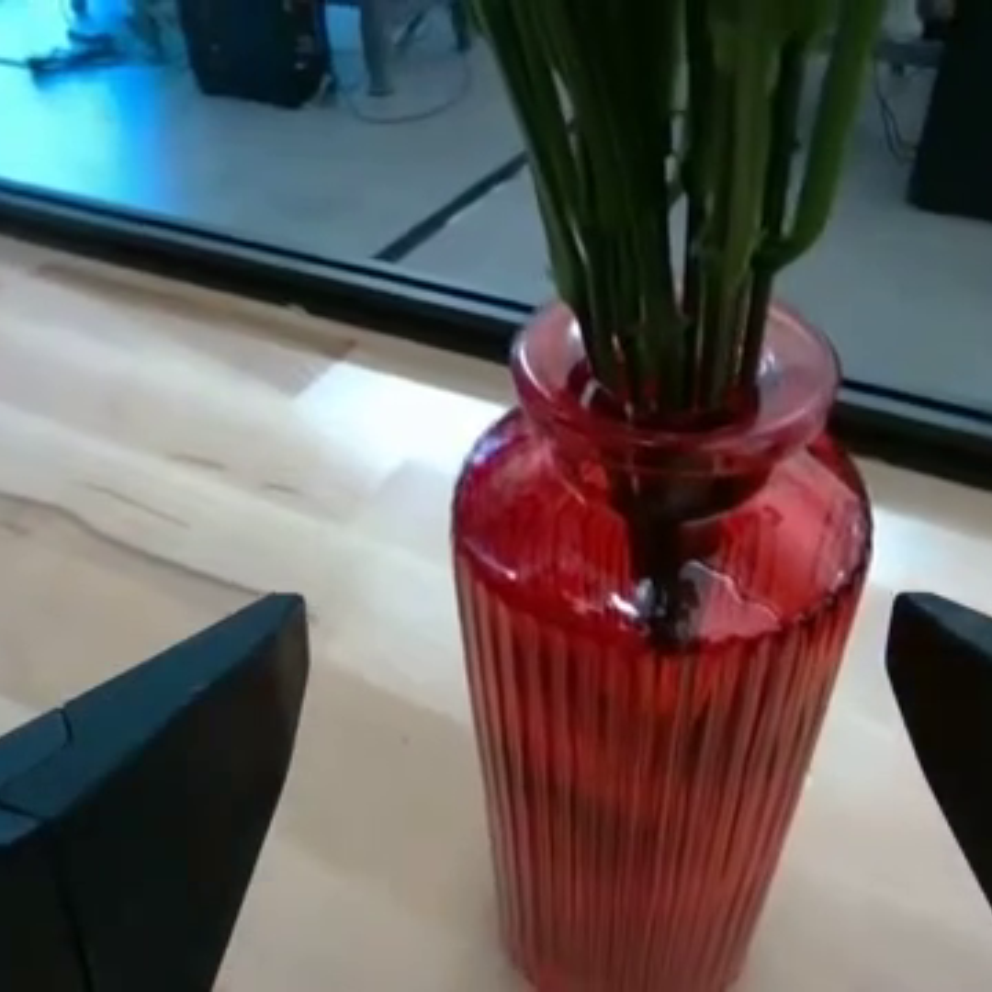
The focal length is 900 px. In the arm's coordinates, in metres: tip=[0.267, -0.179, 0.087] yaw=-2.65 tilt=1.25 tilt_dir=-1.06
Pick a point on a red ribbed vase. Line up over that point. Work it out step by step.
Red ribbed vase: pixel (657, 687)
Spot straight below the gripper: (622, 639)
Error right in the picture ≈ 0.003 m
Error up in the picture ≈ -0.011 m
Picture right, in the arm's axes = (cos(yaw), sin(yaw)) = (cos(-2.65), sin(-2.65)) = (-0.882, -0.472)
Picture up, in the arm's axes = (-sin(yaw), cos(yaw)) = (0.472, -0.882)
Move = error right × picture right + error up × picture up = 0.003 × (-0.882, -0.472) + (-0.011) × (0.472, -0.882) = (-0.008, 0.008) m
Target = tip + move = (0.267, -0.179) + (-0.008, 0.008) = (0.259, -0.171) m
Distance to move = √((-0.008)² + 0.008²) = 0.011 m
Lined up already (within 0.02 m)? 0.011 < 0.02, so yes
